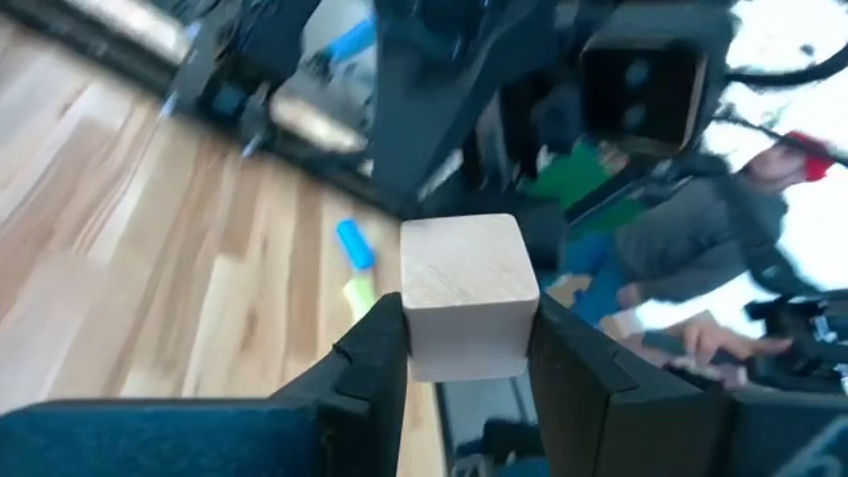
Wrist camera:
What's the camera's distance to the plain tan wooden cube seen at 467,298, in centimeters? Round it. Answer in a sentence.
The estimated depth of the plain tan wooden cube seen at 467,298 from the camera is 9 centimeters.
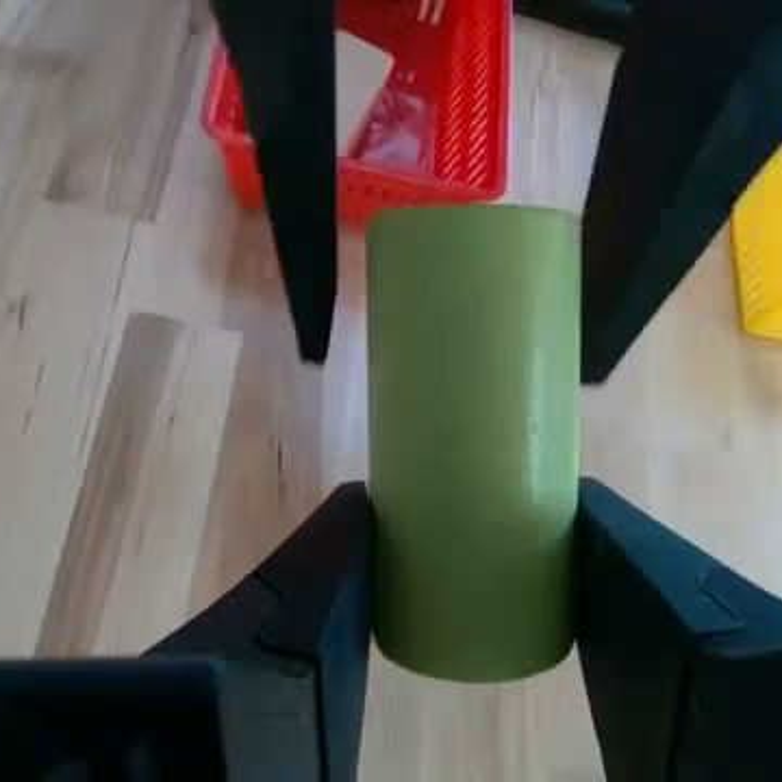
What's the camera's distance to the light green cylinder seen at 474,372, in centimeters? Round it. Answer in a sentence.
The estimated depth of the light green cylinder seen at 474,372 from the camera is 9 centimeters.
